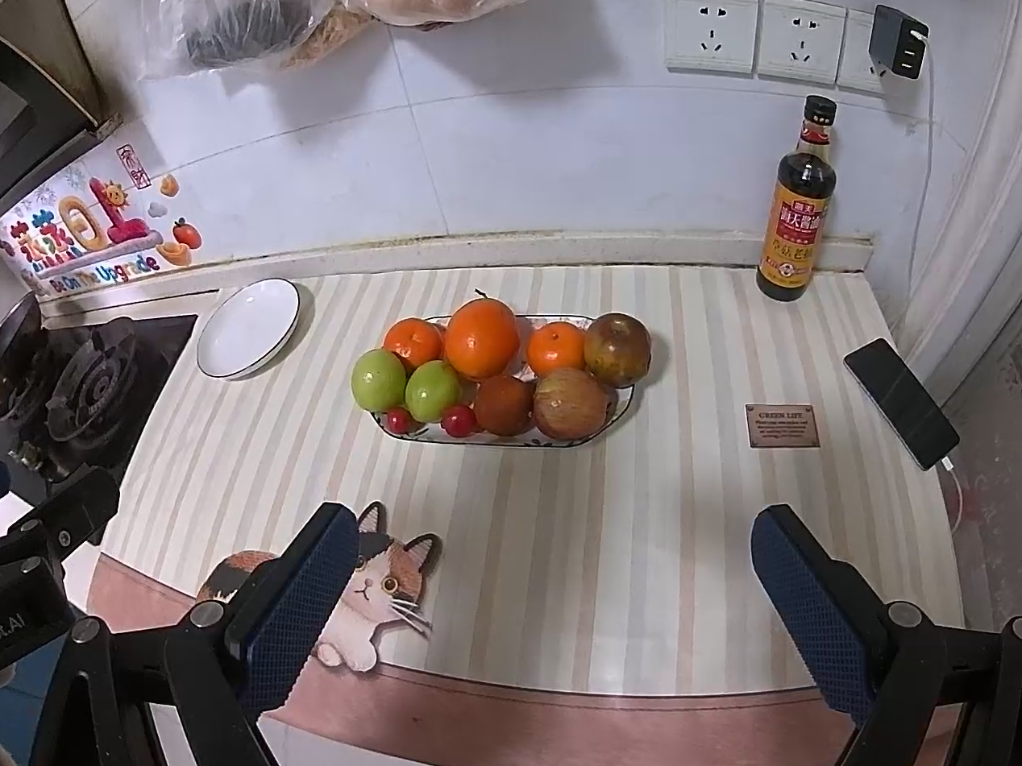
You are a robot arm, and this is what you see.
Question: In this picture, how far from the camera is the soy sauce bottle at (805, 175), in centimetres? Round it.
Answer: 42

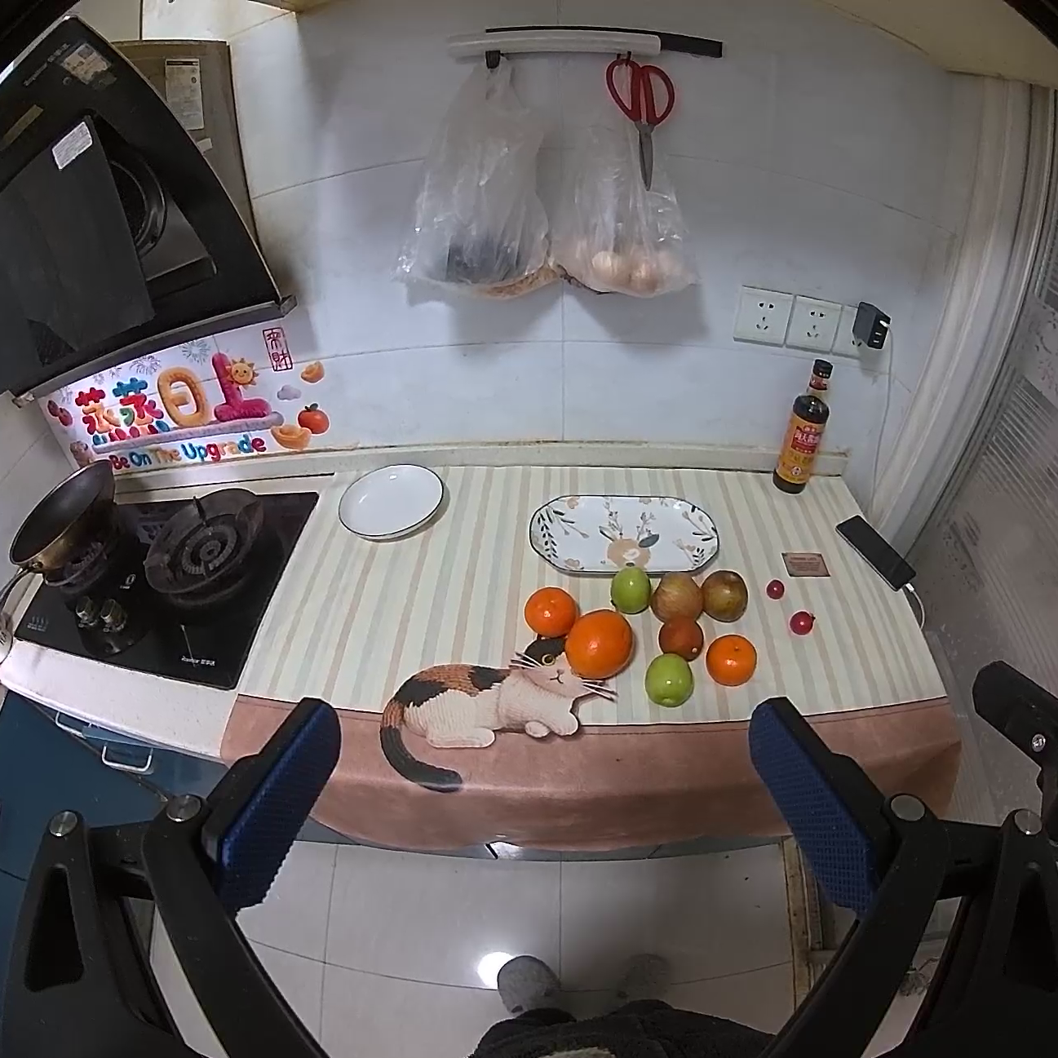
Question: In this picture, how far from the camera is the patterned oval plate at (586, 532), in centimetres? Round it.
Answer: 74

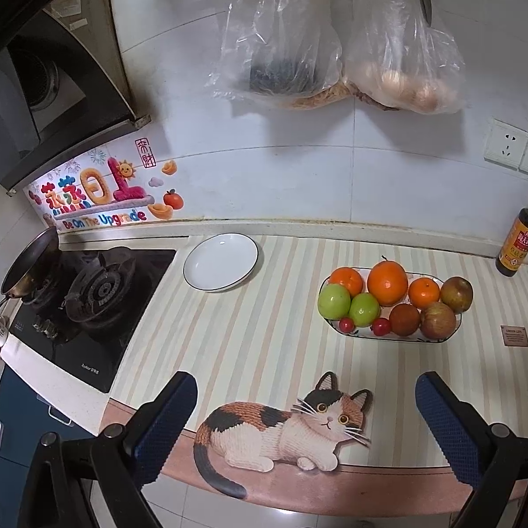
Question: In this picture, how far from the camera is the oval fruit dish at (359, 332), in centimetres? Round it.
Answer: 46

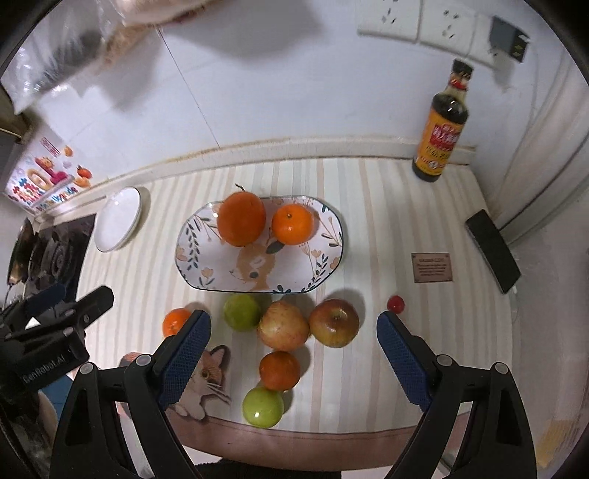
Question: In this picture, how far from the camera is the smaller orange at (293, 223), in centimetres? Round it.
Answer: 32

